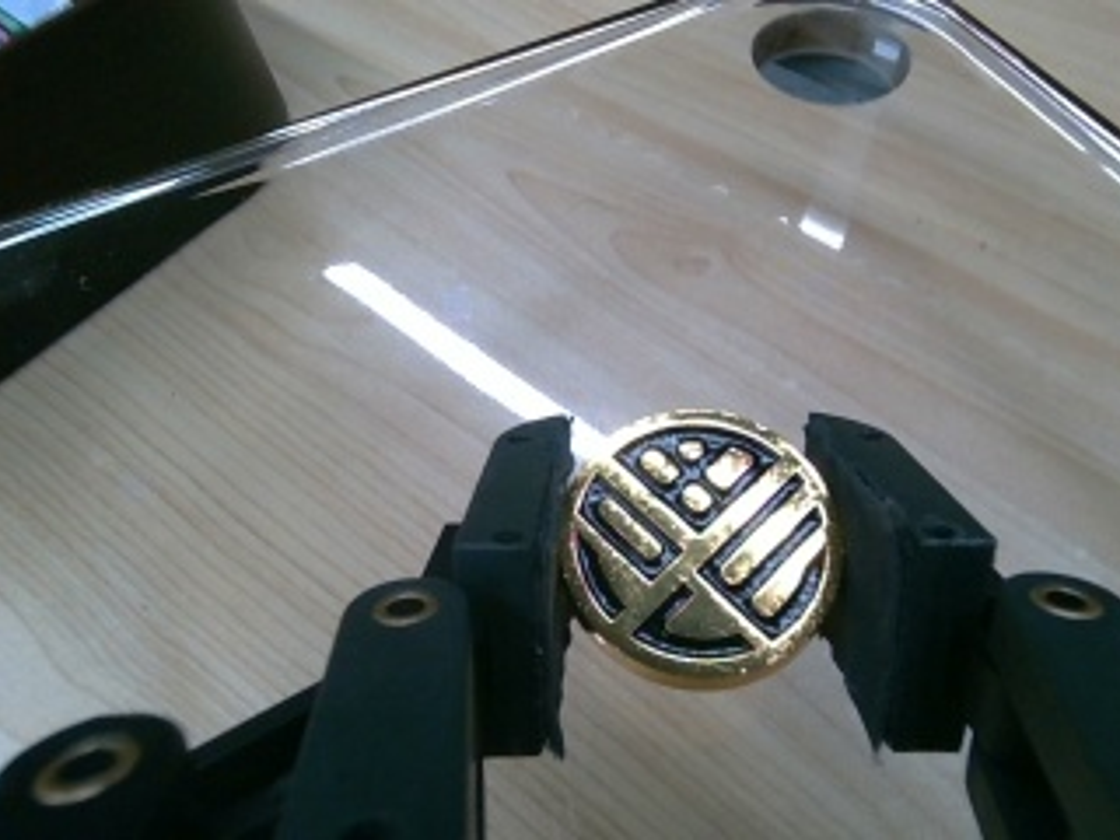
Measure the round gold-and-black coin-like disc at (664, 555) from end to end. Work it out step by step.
Real size ≈ 2.8 cm
Opposite edges: (563, 575), (831, 524)
Size in pixels = √((831 − 563)² + (575 − 524)²) = 273 px
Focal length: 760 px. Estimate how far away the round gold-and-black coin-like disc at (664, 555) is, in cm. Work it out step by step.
Depth = focal length × real size ÷ size in pixels = 760 × 2.8 ÷ 273 = 7.8 cm
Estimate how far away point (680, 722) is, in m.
0.146
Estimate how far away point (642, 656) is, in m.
0.071
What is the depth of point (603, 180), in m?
0.217
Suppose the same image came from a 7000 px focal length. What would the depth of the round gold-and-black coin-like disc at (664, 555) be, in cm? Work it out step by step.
Depth = focal length × real size ÷ size in pixels = 7000 × 2.8 ÷ 273 = 71.8 cm
